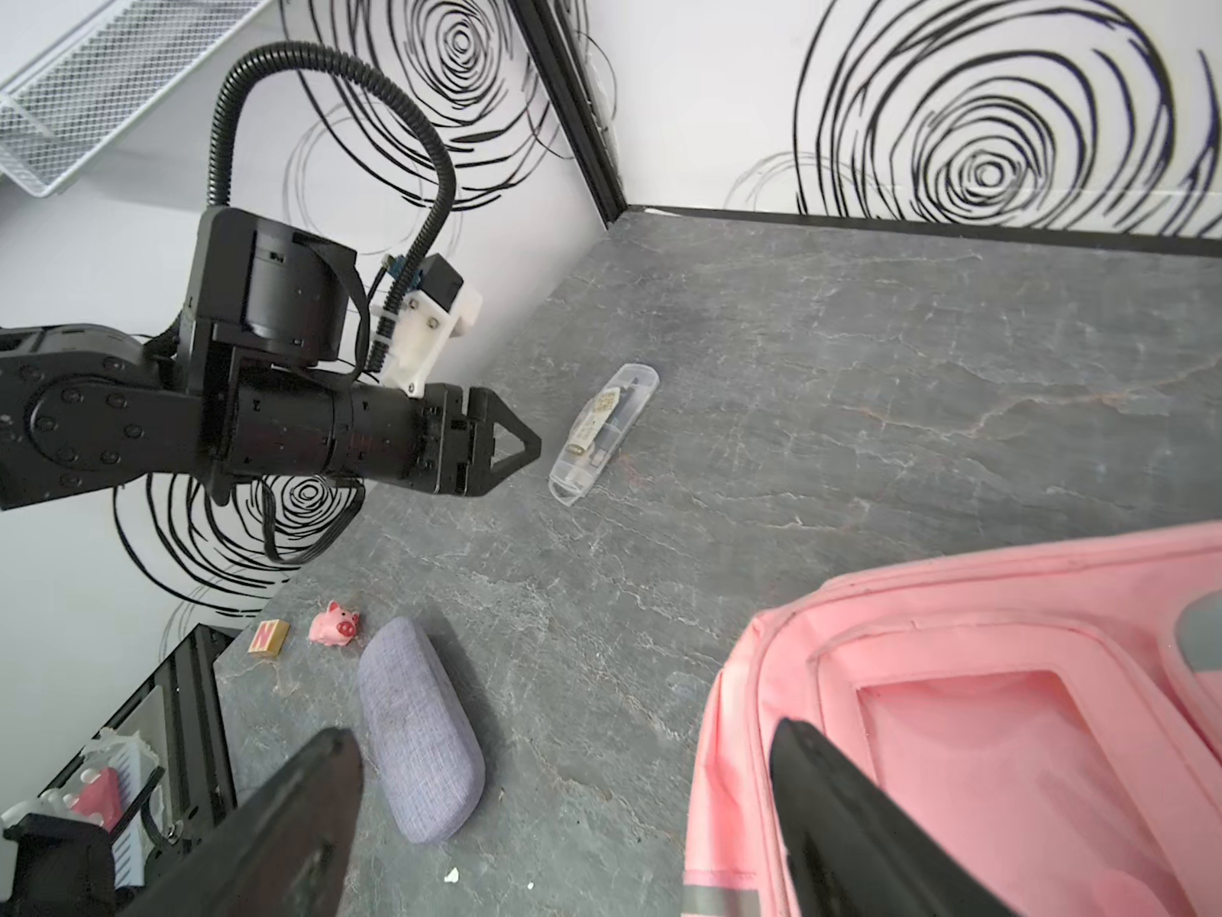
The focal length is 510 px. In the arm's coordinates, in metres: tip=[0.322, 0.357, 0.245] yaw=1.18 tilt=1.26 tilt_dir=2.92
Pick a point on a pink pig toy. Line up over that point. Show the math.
Pink pig toy: at (337, 625)
Where the gripper would land: (757, 864)
Error right in the picture ≈ -0.324 m
Error up in the picture ≈ 0.180 m
Picture right, in the arm's axes = (cos(yaw), sin(yaw)) = (cos(1.18), sin(1.18)) = (0.381, 0.925)
Picture up, in the arm's axes = (-sin(yaw), cos(yaw)) = (-0.925, 0.381)
Move = error right · picture right + error up · picture up = -0.324 · (0.381, 0.925) + 0.180 · (-0.925, 0.381) = (-0.290, -0.231) m
Target = tip + move = (0.322, 0.357) + (-0.290, -0.231) = (0.032, 0.126) m
Length of the move = √((-0.290)² + (-0.231)²) = 0.371 m
Lined up before moving (within 0.02 m)? 0.371 ≥ 0.02, so no
